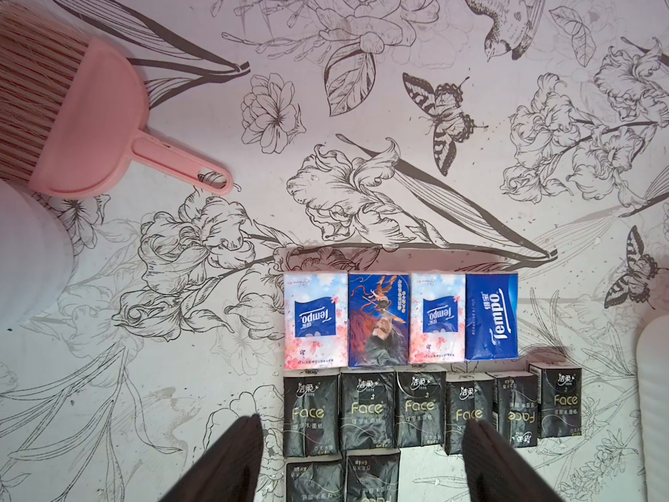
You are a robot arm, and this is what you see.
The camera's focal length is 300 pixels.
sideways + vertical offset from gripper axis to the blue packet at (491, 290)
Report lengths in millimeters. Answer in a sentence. In the gripper frame, pointing the fingers straight at the blue packet at (491, 290) calls for a shift of 111 mm to the right and 53 mm down.
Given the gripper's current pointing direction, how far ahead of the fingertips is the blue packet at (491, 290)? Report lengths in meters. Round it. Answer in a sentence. Along the tool axis, the blue packet at (491, 290) sits beyond the tool tip by 0.17 m.
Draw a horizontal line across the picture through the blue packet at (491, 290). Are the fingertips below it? Yes.
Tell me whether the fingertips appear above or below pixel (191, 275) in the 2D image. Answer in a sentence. The fingertips appear below pixel (191, 275) in the 2D image.
